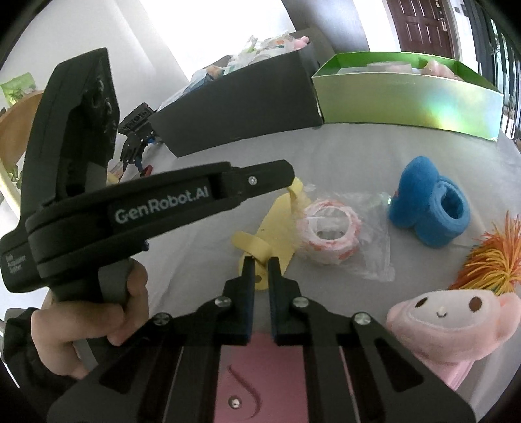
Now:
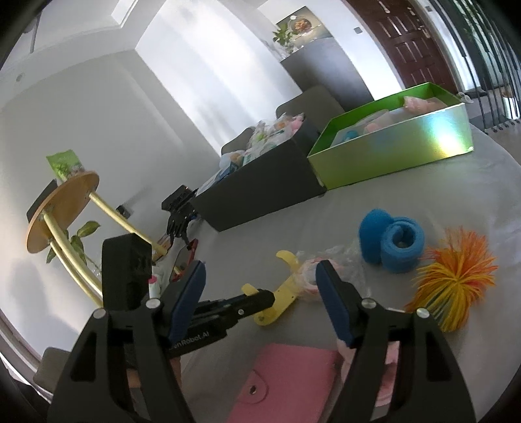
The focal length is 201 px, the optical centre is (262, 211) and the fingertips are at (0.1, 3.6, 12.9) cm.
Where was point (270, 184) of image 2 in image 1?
[253, 102]
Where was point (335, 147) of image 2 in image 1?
[348, 74]
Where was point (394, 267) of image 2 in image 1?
[433, 240]
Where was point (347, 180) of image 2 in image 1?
[353, 117]
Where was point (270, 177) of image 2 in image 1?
[256, 93]
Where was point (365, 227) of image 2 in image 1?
[418, 174]
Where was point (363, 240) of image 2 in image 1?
[411, 191]
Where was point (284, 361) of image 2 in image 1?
[279, 366]
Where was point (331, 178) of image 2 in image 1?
[333, 110]
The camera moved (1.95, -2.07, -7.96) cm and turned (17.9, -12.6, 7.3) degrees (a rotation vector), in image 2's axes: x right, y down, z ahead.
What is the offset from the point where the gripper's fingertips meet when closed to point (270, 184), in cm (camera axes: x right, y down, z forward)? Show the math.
Same point in image 1: (253, 102)
Lens distortion: too large to triangulate
Depth by eye: about 36.8 cm
Right of the camera = (x - centre x) * depth / focal length = (270 - 262) * 36.8 / 201 = 1.5 cm
Down from the camera = (y - centre y) * depth / focal length = (184 - 211) * 36.8 / 201 = -4.9 cm
Offset = (right, down, depth) - fingertips = (1.5, -4.9, 36.8) - (0.1, 3.6, 12.9) = (1.4, -8.5, 23.9) cm
Between the fingers? no
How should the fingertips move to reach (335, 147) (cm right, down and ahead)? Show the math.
Same point in image 1: (348, 74)
Lens distortion: too large to triangulate
Depth by eye: about 26.9 cm
Right of the camera: about 10.7 cm
Down from the camera: about -9.4 cm
Offset = (right, down, depth) - fingertips = (10.7, -9.4, 26.9) - (0.1, 3.6, 12.9) = (10.6, -13.0, 14.0) cm
Between the fingers? no
